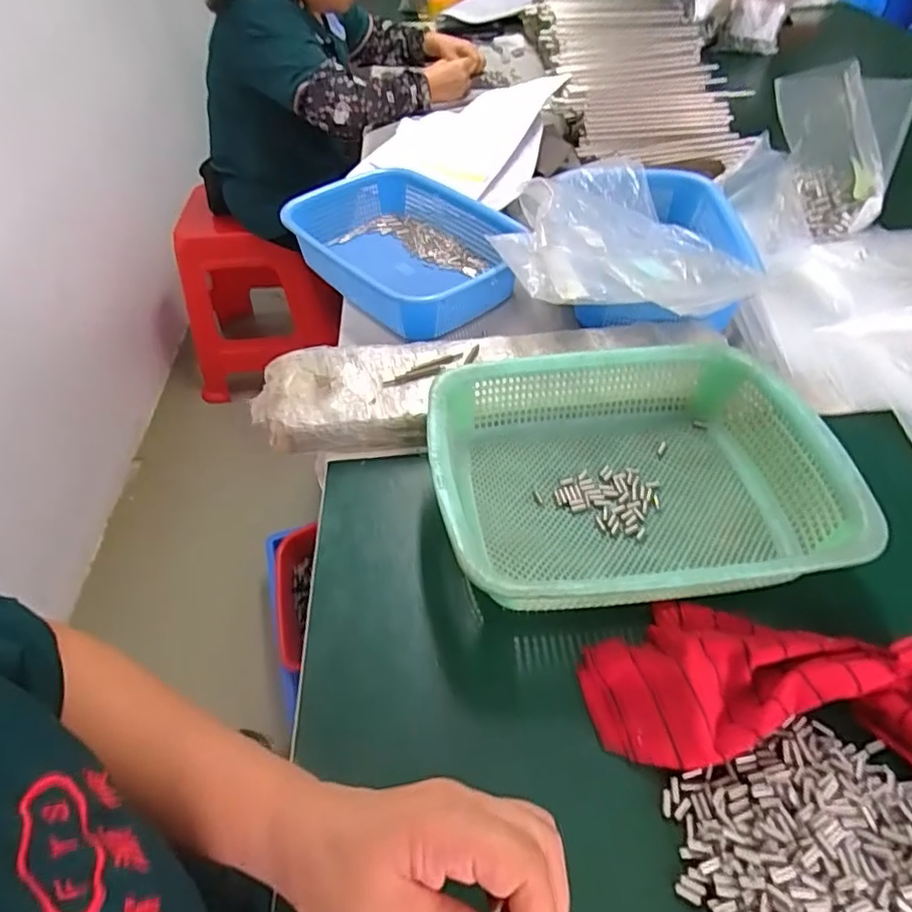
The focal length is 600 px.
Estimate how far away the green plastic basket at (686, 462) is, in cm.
47.7
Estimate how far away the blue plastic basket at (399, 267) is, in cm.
75.2
